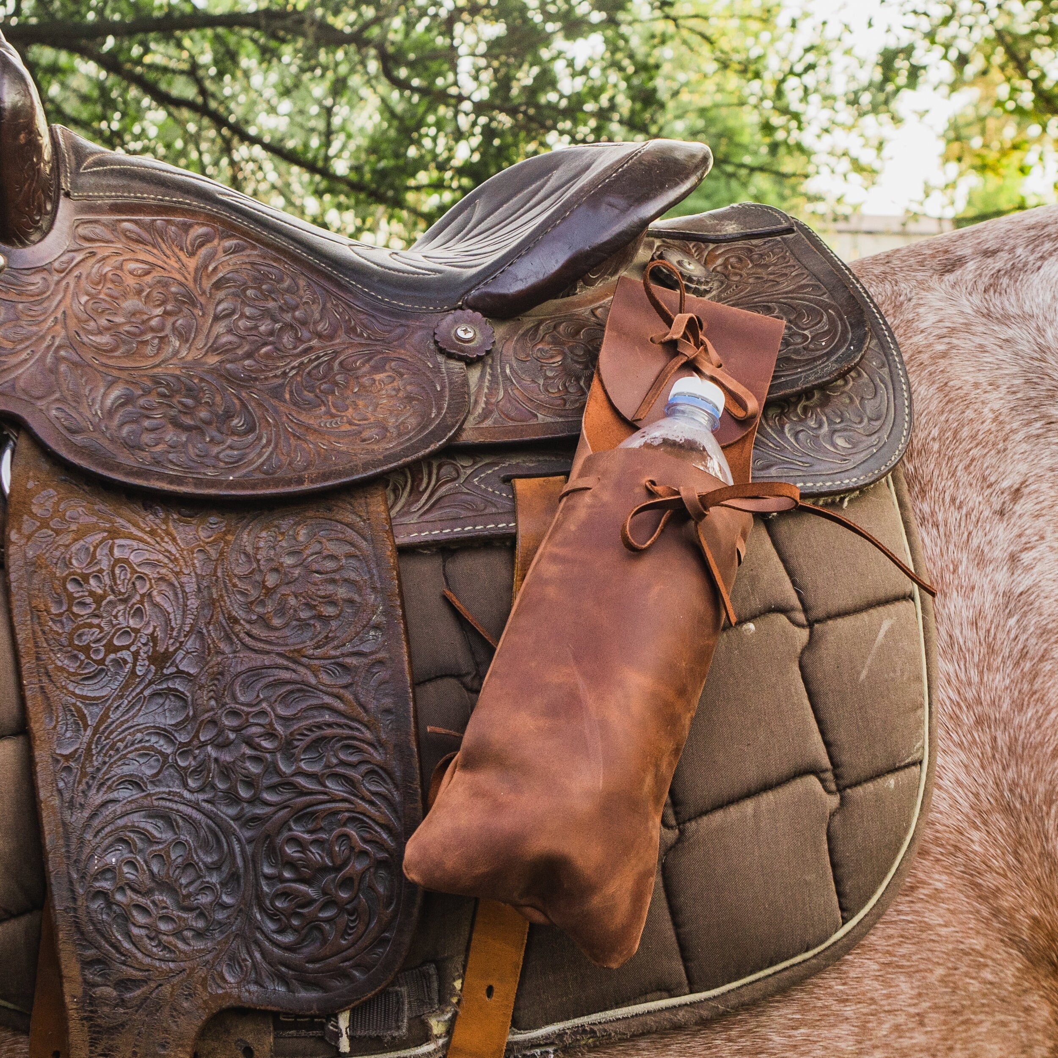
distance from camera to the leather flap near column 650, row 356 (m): 0.786
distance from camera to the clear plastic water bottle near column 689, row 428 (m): 0.722
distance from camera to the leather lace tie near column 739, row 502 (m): 0.701
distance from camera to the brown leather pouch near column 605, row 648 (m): 0.651
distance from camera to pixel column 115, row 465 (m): 0.743
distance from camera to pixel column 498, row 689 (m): 0.650
